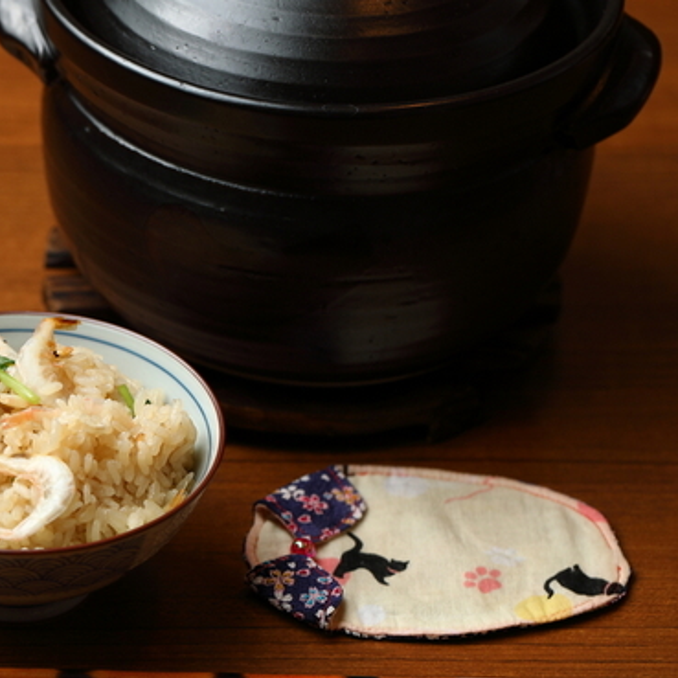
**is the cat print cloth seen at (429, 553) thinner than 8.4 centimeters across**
Yes.

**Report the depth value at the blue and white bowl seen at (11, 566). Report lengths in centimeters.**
Roughly 51.6 centimeters.

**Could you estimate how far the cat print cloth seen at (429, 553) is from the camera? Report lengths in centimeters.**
Roughly 60.0 centimeters.

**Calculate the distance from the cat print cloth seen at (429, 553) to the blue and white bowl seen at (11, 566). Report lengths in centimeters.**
Roughly 15.6 centimeters.

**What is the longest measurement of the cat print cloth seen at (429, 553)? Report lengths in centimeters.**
Roughly 12.7 centimeters.

